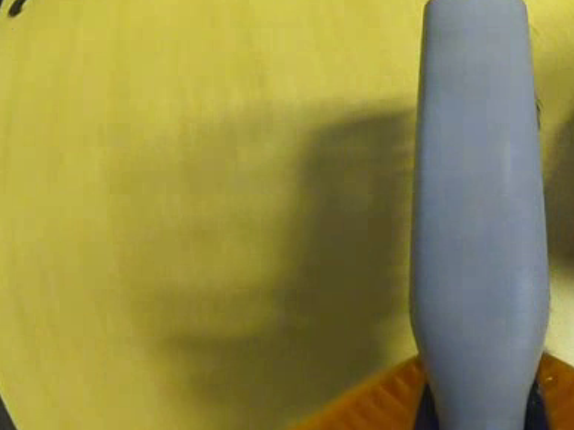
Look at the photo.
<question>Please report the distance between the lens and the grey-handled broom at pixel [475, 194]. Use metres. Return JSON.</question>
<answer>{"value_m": 0.105}</answer>
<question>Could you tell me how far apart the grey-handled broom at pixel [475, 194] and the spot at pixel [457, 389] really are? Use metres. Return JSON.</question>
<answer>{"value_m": 0.054}</answer>
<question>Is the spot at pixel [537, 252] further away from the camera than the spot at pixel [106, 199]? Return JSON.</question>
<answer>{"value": false}</answer>
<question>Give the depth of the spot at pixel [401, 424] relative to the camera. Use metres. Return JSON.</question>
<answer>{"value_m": 0.106}</answer>
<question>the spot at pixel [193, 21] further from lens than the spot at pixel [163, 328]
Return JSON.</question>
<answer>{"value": true}</answer>
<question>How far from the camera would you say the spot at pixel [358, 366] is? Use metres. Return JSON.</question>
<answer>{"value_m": 0.216}</answer>
